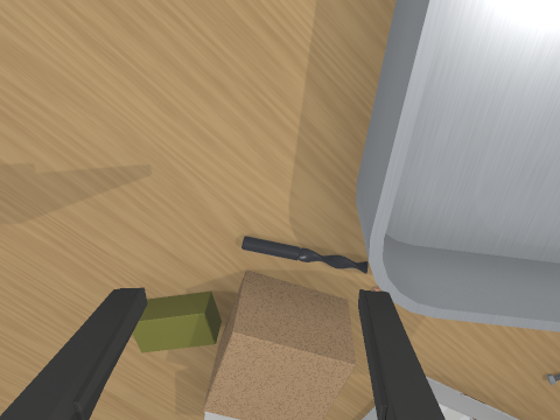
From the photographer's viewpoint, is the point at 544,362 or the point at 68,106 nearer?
the point at 68,106

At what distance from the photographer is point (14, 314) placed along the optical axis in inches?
14.54

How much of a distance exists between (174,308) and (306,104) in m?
0.186

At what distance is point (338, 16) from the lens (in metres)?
0.245

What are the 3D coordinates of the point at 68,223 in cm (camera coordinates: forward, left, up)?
(32.3, 15.6, -1.0)

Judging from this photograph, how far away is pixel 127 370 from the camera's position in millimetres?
395

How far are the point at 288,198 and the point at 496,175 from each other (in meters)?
0.144

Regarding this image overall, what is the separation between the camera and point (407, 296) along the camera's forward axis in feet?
0.812

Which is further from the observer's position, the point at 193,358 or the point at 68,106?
the point at 193,358

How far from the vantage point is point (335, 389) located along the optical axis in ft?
0.966

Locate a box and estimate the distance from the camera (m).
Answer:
(281, 352), 0.280 m

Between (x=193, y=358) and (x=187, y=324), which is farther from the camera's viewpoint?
(x=193, y=358)

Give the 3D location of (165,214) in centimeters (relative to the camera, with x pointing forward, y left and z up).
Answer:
(31.5, 8.3, -0.3)

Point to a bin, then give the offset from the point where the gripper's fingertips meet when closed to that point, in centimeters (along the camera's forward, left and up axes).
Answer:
(529, 165), offset (15.5, -17.6, 5.5)

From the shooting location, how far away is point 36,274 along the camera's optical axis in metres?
0.348

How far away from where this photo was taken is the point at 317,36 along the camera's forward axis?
251mm

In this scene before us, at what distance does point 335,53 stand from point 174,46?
9.7 cm

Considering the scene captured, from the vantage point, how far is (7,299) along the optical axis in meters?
0.362

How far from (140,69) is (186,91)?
29 millimetres
